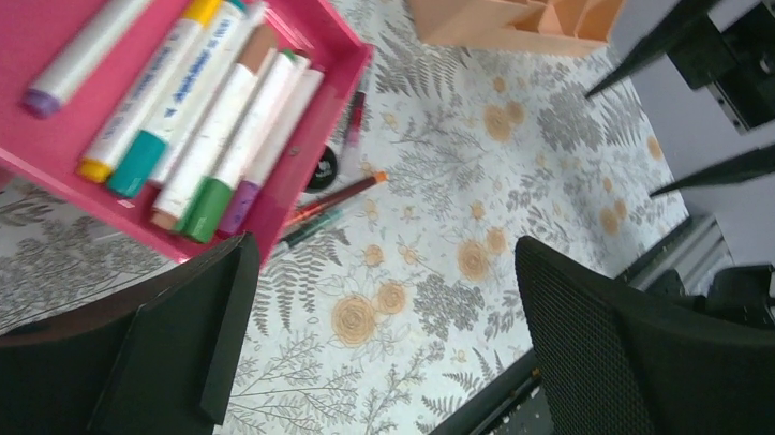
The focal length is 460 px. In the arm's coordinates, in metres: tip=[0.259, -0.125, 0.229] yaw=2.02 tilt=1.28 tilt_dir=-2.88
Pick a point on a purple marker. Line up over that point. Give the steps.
Purple marker: at (51, 91)
Where the gripper would land: (220, 300)
Gap right in the picture: about -0.106 m
Gap up in the picture: about 0.063 m
Picture right, in the arm's axes = (cos(yaw), sin(yaw)) = (cos(2.02), sin(2.02)) = (-0.434, 0.901)
Picture up, in the arm's axes = (-sin(yaw), cos(yaw)) = (-0.901, -0.434)
Move = gap right * picture right + gap up * picture up = -0.106 * (-0.434, 0.901) + 0.063 * (-0.901, -0.434) = (-0.011, -0.123) m
Goal = tip + move = (0.259, -0.125) + (-0.011, -0.123) = (0.248, -0.248) m
Distance to move = sqrt((-0.011)^2 + (-0.123)^2) = 0.123 m
Already lined up (within 0.02 m)? 0.123 >= 0.02, so no
